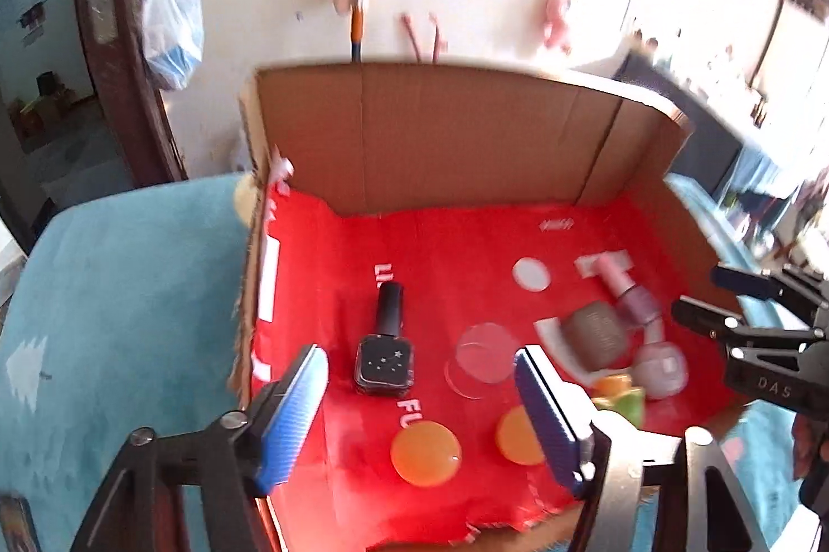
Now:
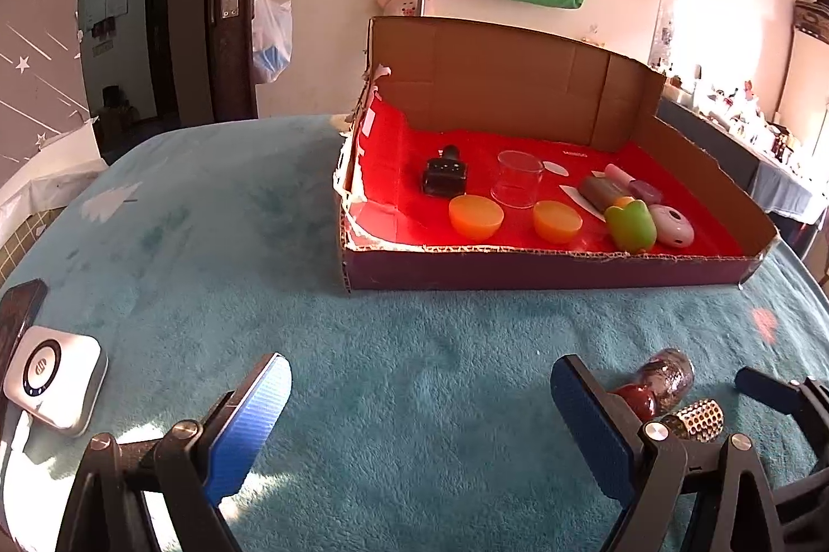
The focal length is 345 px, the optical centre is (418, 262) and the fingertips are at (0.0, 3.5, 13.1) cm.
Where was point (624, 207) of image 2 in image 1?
[612, 401]
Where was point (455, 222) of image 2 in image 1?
[401, 478]
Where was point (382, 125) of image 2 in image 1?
[291, 261]
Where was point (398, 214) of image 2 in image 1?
[332, 476]
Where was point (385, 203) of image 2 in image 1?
[313, 462]
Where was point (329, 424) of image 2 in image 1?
out of view
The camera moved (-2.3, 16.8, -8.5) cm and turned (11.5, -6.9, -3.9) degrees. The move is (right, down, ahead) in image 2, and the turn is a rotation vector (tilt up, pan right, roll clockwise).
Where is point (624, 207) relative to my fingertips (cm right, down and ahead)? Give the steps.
Match in image 1: (612, 401)
Lens distortion: too large to triangulate
Depth ≈ 22.3 cm
Right of the camera ≈ 15.5 cm
Down from the camera ≈ -4.2 cm
From the fingertips = (right, down, depth) - fingertips = (15.5, -4.2, 22.3) - (0.0, 3.5, 13.1) = (15.5, -7.7, 9.2) cm
Between the fingers? no
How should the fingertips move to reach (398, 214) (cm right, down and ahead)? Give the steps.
Match in image 1: (332, 476)
Lens distortion: too large to triangulate
Depth ≈ 21.9 cm
Right of the camera = (x - centre x) · depth / focal length = (398 - 418) · 21.9 / 345 = -1.3 cm
Down from the camera = (y - centre y) · depth / focal length = (214 - 262) · 21.9 / 345 = -3.0 cm
From the fingertips = (right, down, depth) - fingertips = (-1.3, -3.0, 21.9) - (0.0, 3.5, 13.1) = (-1.3, -6.5, 8.8) cm
Between the fingers? no
